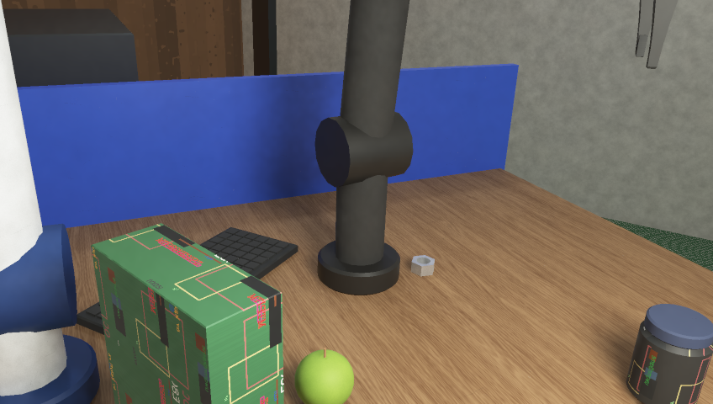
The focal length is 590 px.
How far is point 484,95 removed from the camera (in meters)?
1.241

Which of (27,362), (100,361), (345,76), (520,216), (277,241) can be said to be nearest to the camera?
(27,362)

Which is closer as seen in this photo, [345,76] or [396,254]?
[345,76]

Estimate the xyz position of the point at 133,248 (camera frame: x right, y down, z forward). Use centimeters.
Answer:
(-17.5, 3.7, 46.1)

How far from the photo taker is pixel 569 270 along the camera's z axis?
2.926 ft

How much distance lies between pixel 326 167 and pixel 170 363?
403 millimetres

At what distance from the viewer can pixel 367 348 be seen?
0.694 m

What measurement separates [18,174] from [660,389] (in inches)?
25.27

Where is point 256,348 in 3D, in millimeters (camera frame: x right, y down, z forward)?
(-69, 101, 406)

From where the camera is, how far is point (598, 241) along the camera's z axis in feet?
3.245

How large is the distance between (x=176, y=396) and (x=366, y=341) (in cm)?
31.8

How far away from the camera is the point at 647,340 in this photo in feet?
1.966

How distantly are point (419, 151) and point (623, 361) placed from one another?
0.633 m

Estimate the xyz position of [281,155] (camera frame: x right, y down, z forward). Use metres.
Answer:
(-0.139, -0.086, 1.088)

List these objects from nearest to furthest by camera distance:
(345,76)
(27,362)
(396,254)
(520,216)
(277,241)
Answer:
(27,362) → (345,76) → (396,254) → (277,241) → (520,216)

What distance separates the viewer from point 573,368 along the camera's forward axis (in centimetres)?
67.4

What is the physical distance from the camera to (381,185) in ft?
2.553

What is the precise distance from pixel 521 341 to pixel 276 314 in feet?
1.353

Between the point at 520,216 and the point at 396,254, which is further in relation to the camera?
the point at 520,216

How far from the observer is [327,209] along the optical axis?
1.080 m

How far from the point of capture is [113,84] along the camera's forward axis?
3.033 ft

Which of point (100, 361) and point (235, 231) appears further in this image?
point (235, 231)

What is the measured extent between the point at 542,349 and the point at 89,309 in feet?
1.814
